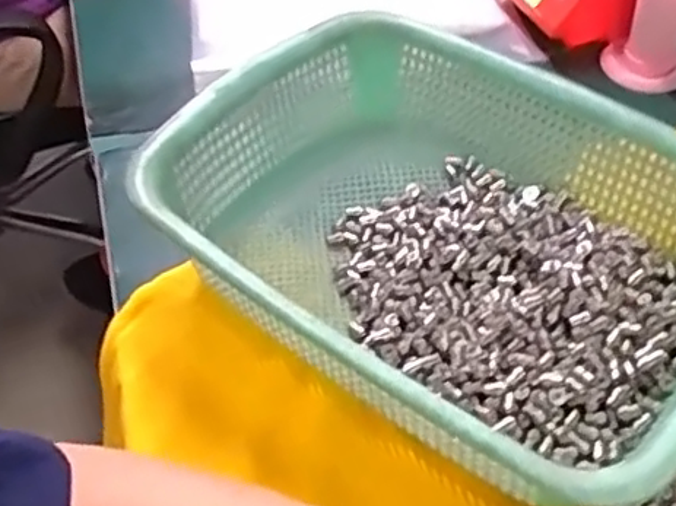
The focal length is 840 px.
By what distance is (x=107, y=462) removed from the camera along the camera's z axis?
1.021 feet

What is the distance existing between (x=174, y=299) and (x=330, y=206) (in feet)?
0.343

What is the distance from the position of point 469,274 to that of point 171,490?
0.208 meters

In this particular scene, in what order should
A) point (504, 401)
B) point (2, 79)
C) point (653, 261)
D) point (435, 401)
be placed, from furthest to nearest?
point (2, 79) → point (653, 261) → point (504, 401) → point (435, 401)

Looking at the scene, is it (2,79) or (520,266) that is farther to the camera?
(2,79)

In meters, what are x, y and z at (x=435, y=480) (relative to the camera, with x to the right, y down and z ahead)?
(0.045, 0.103, 0.394)

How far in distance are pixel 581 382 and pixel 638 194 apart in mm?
128

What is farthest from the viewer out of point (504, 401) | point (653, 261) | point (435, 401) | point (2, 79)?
point (2, 79)

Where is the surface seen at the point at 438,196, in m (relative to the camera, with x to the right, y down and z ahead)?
(0.060, -0.034, 0.495)

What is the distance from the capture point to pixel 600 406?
39.1 cm

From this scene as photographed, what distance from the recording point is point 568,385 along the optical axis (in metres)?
0.394

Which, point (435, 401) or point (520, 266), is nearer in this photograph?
point (435, 401)

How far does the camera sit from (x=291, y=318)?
36.3cm

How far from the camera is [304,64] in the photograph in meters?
0.495

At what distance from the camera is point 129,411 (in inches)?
17.08

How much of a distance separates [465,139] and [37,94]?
0.813 metres

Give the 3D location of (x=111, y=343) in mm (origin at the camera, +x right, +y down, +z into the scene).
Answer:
(-118, 46, 453)

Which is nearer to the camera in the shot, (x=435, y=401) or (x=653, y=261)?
(x=435, y=401)

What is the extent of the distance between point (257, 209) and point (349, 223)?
56 millimetres

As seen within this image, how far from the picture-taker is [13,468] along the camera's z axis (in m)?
0.289

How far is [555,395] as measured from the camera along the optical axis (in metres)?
0.391

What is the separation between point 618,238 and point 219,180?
225 millimetres

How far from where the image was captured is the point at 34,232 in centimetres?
149.9
